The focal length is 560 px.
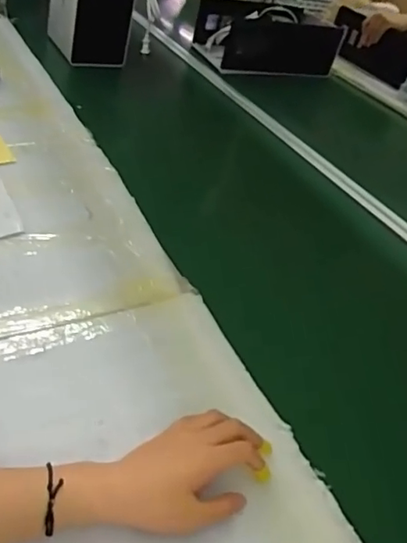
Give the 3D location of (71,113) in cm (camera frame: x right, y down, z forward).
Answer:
(-23.9, -28.6, 96.9)

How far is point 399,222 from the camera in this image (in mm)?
944

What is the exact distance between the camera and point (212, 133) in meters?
1.302

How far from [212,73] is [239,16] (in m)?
0.250

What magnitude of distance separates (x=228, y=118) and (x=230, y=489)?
951 millimetres

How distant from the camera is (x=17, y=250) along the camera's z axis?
27.38 inches

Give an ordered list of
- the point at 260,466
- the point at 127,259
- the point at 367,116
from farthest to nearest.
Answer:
the point at 367,116, the point at 127,259, the point at 260,466

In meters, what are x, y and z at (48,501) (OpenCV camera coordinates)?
(-0.115, 0.169, 0.429)

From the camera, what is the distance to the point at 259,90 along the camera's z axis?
143.3 centimetres

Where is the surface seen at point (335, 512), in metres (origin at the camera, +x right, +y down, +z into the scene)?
(0.112, 0.206, 0.532)

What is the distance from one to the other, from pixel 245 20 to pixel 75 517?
137.3 centimetres

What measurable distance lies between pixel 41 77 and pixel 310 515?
93.6cm

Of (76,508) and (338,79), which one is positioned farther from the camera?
(338,79)

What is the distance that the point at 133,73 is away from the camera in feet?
4.235

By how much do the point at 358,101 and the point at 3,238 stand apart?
1.082 metres

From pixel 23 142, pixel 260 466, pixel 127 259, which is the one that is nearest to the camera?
pixel 260 466

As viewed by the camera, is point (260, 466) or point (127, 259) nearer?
point (260, 466)

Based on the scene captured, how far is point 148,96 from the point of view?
129.7 centimetres

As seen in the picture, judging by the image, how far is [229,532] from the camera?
0.488 metres

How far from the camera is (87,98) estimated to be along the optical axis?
4.233ft

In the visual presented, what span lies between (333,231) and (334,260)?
6.0cm

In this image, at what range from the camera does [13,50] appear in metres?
1.242

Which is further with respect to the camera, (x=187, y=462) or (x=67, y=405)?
(x=67, y=405)
